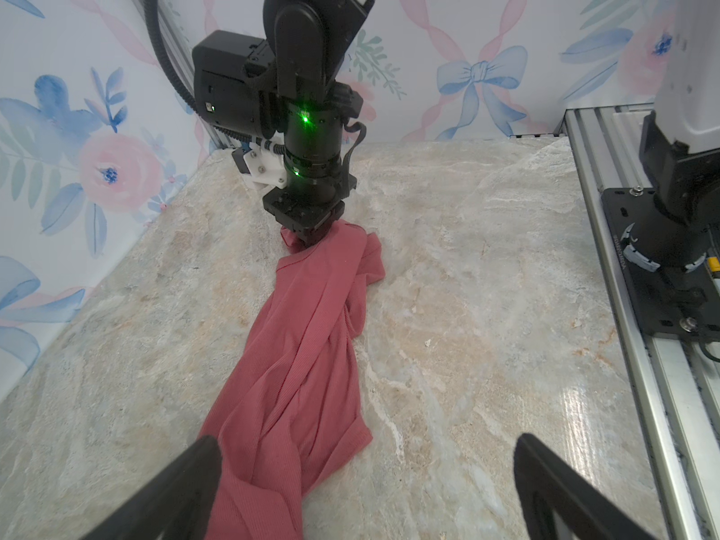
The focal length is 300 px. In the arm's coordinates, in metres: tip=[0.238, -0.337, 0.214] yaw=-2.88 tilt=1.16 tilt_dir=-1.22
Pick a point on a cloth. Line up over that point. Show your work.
Cloth: at (285, 422)
Where the gripper would land: (418, 504)
Gap right in the picture ≈ -0.113 m
Gap up in the picture ≈ 0.059 m
Picture right, in the arm's axes = (cos(yaw), sin(yaw)) = (cos(-2.88), sin(-2.88)) = (-0.966, -0.259)
Picture up, in the arm's axes = (-sin(yaw), cos(yaw)) = (0.259, -0.966)
Move = gap right × picture right + gap up × picture up = -0.113 × (-0.966, -0.259) + 0.059 × (0.259, -0.966) = (0.124, -0.028) m
New position = tip + move = (0.238, -0.337) + (0.124, -0.028) = (0.362, -0.365) m
Distance to move = √(0.124² + (-0.028)²) = 0.127 m
Lined up already (within 0.02 m)? 0.127 ≥ 0.02, so no
